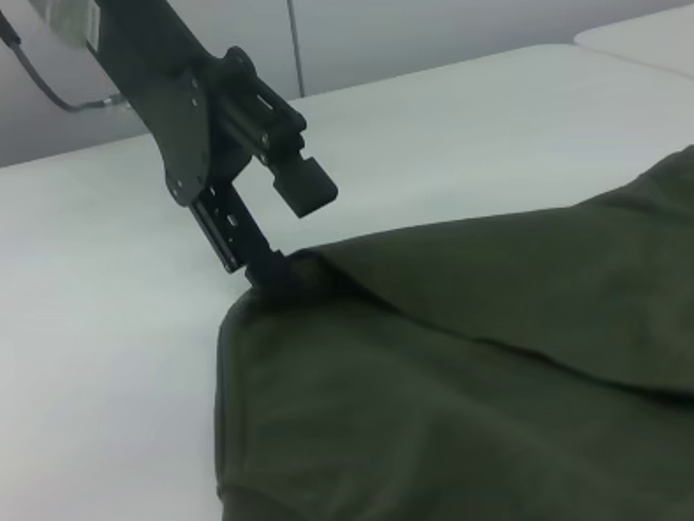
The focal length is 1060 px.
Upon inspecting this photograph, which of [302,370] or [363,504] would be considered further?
[302,370]

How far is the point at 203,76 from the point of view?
1.463ft

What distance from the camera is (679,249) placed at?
1.618 feet

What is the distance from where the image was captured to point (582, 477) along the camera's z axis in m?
0.35

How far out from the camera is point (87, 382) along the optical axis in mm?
463

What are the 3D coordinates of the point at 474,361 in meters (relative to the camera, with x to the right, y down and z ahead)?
(0.051, 0.041, 0.436)

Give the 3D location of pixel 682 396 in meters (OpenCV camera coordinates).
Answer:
(0.120, 0.048, 0.394)

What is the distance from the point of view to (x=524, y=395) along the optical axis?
40.9cm

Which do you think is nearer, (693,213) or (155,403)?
(155,403)

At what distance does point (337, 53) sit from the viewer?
88.8 centimetres

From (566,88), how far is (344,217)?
0.25m

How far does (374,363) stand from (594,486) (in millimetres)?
116

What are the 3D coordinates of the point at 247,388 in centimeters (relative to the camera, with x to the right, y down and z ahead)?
(-4.1, 5.2, 44.0)

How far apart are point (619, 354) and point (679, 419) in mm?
45

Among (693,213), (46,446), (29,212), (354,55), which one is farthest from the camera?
(354,55)

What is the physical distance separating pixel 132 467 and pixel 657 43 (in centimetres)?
59.5

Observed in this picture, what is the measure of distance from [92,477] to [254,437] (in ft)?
0.20

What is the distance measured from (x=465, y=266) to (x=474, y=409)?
119 mm

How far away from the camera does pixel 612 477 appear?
355 mm

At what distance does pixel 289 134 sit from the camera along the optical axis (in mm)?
437

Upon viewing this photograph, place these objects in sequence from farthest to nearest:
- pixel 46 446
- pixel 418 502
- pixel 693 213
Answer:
pixel 693 213 > pixel 46 446 > pixel 418 502

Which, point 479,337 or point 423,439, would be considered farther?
point 479,337

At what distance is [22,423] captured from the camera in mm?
439
